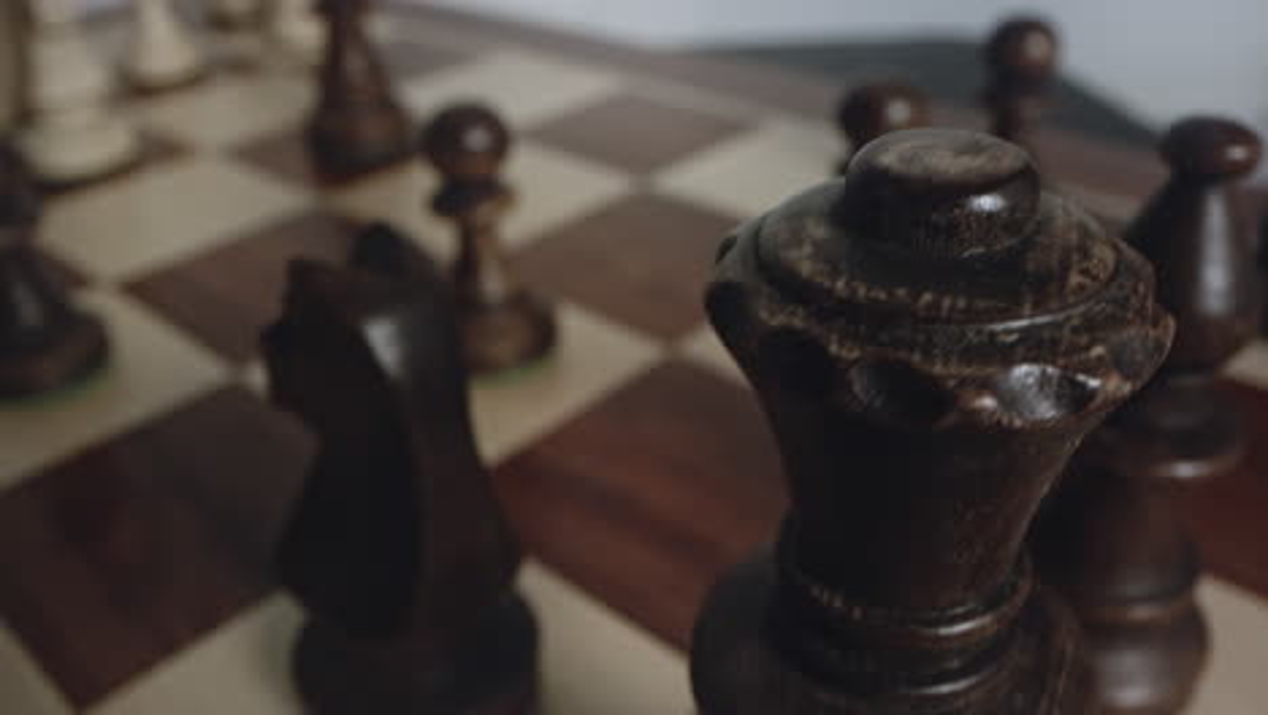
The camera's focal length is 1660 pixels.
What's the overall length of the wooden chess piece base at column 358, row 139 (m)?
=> 0.024 meters
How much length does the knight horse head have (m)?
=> 0.055 meters
